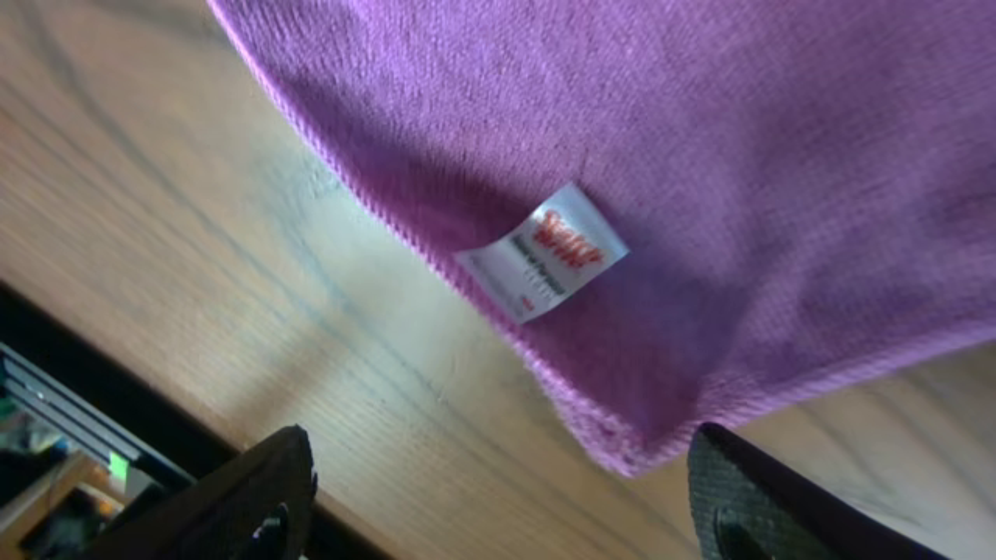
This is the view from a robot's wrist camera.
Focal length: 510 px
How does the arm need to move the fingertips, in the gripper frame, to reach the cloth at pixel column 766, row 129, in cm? Right 5.2 cm, up 5.7 cm, forward 2.7 cm
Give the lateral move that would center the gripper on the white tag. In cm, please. Right 0.9 cm
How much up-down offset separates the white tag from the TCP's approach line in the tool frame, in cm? Up 2.5 cm
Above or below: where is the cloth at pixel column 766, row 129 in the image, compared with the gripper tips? Above
